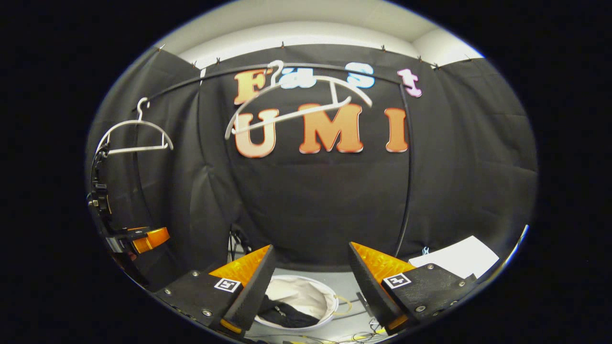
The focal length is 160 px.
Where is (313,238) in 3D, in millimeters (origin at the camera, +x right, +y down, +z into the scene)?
(46, 481, 946)

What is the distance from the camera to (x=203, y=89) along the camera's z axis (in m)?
0.715

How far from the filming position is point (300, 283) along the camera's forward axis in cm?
53.4

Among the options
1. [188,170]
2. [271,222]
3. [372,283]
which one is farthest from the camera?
[271,222]

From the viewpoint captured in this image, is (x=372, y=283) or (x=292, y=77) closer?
(x=372, y=283)

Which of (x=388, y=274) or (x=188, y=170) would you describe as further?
(x=188, y=170)

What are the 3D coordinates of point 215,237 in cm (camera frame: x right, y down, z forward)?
(-65.0, 49.8, 86.4)

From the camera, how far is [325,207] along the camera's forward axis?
35.24 inches

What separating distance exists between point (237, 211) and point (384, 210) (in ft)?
3.184

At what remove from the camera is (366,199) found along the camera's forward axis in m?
0.857

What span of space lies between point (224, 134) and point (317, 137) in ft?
1.986

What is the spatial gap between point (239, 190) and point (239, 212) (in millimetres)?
173

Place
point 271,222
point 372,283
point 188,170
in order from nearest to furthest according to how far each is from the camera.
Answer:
point 372,283 < point 188,170 < point 271,222

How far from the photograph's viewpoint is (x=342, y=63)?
698 millimetres

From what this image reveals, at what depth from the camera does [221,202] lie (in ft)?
2.908

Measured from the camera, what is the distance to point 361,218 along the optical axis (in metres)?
0.884

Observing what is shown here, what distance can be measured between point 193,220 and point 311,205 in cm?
79.4

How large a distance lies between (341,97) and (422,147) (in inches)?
24.06

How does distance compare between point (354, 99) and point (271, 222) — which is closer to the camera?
point (354, 99)

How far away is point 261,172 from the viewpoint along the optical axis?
34.74 inches

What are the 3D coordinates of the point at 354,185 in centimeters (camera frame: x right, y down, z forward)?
(27.1, 6.2, 84.8)

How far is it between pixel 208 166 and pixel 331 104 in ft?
2.802

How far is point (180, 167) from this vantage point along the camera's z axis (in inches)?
26.80
